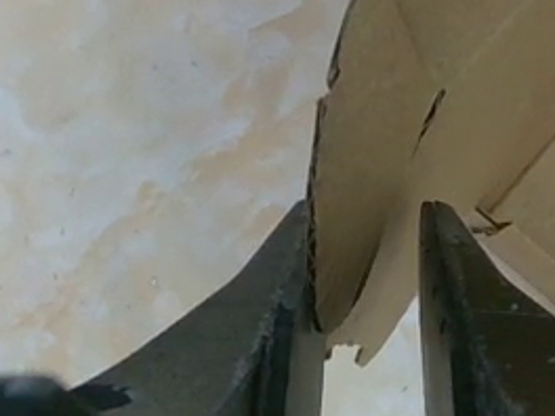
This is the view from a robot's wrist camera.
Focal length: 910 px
What is the depth value of the spot at pixel (x=492, y=244), in cm?
25.6
Would the spot at pixel (x=310, y=295) be farther from the viewpoint than the spot at pixel (x=200, y=47)?
no
Need depth of the spot at pixel (x=93, y=238) from the camera. (Unit: cm)
27.0
Pick the farther one: the spot at pixel (x=524, y=230) or the spot at pixel (x=368, y=240).
spot at pixel (x=524, y=230)
How far away does the spot at pixel (x=274, y=288) sit from the point where this was shot, in cm?
10.9
